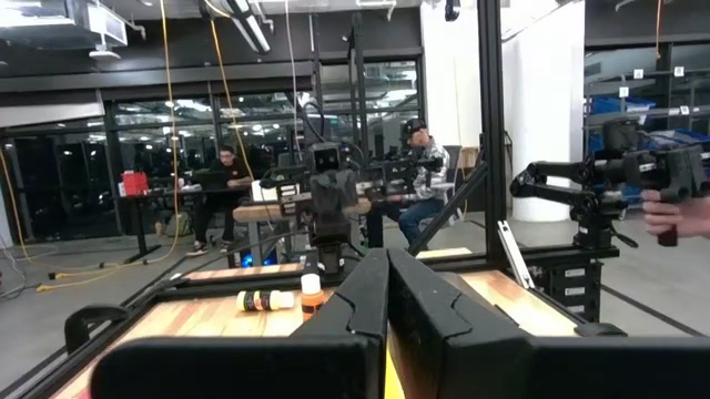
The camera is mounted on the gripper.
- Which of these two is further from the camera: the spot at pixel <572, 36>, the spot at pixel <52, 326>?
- The spot at pixel <572, 36>.
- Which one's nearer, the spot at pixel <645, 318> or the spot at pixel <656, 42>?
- The spot at pixel <645, 318>.
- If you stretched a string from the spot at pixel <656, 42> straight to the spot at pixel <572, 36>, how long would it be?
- 108 centimetres.
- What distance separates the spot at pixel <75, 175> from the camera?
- 458 centimetres.
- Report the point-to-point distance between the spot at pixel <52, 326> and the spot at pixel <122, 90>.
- 299 centimetres.
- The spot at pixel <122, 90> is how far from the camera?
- 441 centimetres.
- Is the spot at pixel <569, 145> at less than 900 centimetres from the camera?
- Yes.
